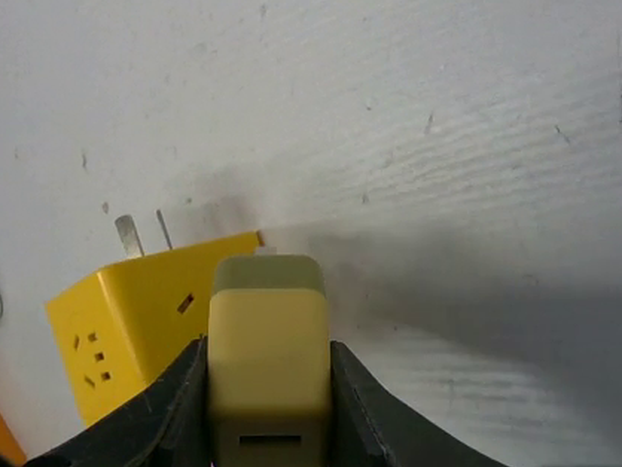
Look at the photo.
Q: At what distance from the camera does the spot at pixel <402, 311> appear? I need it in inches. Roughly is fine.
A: 7 in.
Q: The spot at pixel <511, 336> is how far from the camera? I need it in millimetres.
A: 144 mm.
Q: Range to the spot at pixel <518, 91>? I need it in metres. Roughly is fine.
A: 0.13 m.
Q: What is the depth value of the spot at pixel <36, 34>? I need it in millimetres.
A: 297 mm.
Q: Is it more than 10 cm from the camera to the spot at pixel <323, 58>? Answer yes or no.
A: Yes.
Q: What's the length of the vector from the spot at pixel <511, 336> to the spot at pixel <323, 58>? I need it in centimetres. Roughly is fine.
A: 9 cm.
